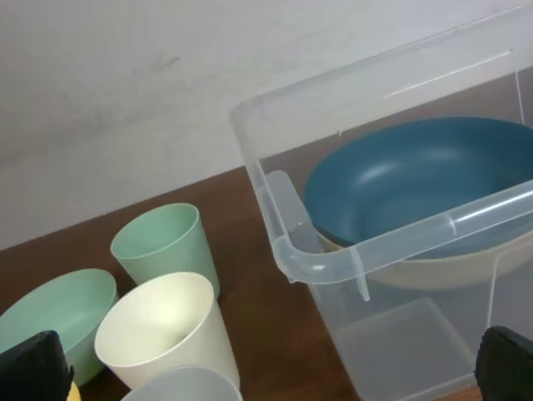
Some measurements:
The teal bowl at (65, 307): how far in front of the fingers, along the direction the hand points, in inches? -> 10.0 in
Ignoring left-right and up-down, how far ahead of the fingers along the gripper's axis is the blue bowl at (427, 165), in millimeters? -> 322 mm
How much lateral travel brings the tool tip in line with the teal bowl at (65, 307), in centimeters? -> left 20.5 cm
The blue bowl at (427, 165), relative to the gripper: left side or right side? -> right
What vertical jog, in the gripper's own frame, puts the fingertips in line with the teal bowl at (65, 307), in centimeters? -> down 20.3 cm
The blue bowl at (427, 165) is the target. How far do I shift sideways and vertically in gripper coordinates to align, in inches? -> right 5.8 in / down 3.2 in
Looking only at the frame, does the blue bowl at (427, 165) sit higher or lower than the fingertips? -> higher
